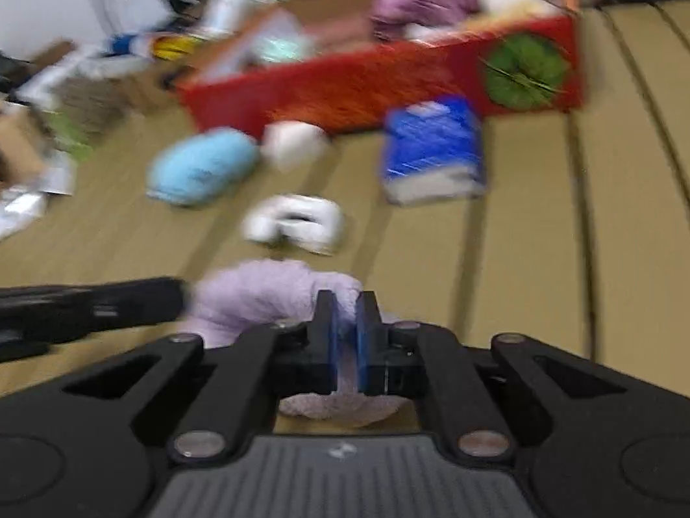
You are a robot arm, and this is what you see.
With the wrist camera held in place, toward which side should the light blue plush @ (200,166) be moved to centre it horizontally in the image?
Right
Would the blue tissue pack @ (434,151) be too wide to fit between fingers spread 4 centimetres apart?
Yes
Imagine the robot picked up the light blue plush and placed it at the lilac fluffy cloth @ (246,295). Would it have moved the object closer to the camera or farther from the camera?
Closer
Horizontally in the photo, is the path from the light blue plush to the blue tissue pack to the right or to the left?
Right
The lilac fluffy cloth @ (246,295) stays put; to reach it, must the blue tissue pack move farther from the camera or closer to it?
Closer
